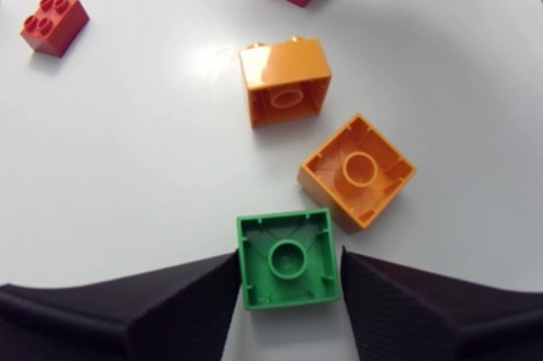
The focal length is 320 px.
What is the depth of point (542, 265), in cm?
12.9
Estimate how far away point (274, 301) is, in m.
0.100
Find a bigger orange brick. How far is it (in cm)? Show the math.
Position in the image: (285, 68)
Edge pixels: (247, 87), (330, 71)
Size in pixels = sqrt((330 - 247)**2 + (87 - 71)**2) = 85 px
True size ~ 3.1 cm
Distance = focal length * true size / size in pixels = 320 * 3.1 / 85 = 11.7 cm
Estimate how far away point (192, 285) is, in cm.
6.5
